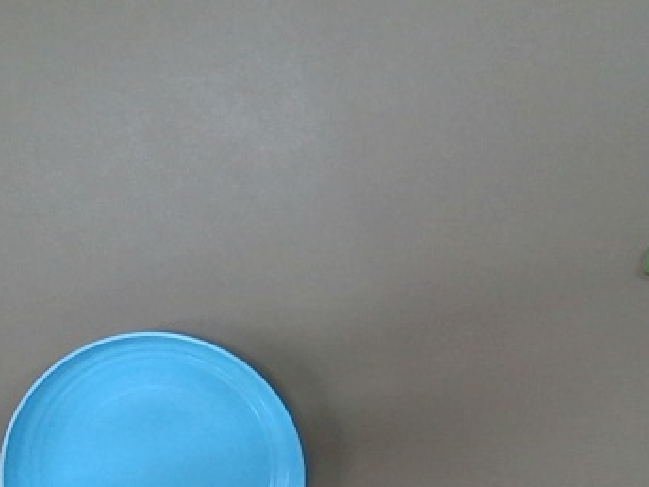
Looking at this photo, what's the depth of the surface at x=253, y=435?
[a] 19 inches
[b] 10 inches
[a]

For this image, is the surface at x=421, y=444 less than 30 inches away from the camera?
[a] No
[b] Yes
[b]

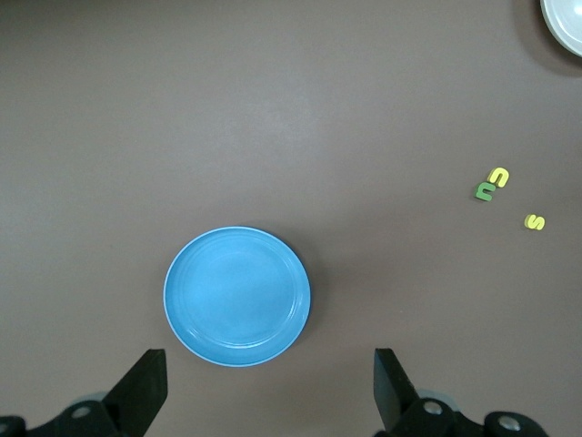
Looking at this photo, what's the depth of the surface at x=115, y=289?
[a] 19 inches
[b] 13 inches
[a]

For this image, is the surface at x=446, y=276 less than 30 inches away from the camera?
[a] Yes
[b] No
[a]

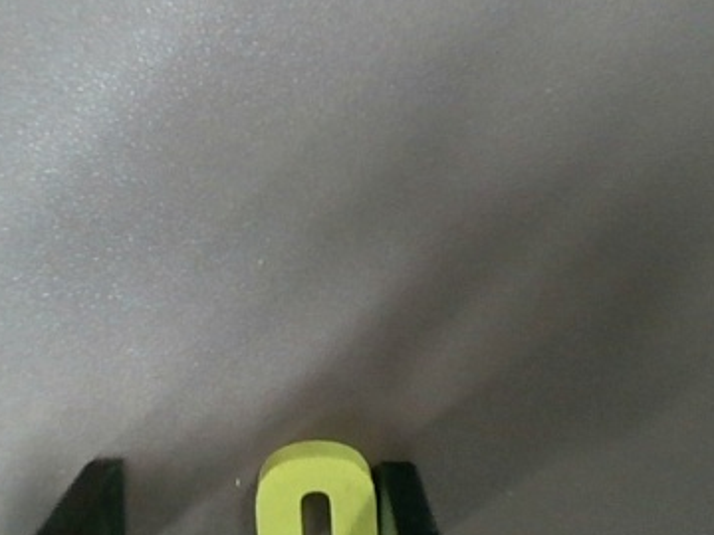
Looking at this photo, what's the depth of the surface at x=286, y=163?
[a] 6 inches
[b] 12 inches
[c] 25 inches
[a]

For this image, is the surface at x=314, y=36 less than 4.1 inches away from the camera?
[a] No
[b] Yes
[a]

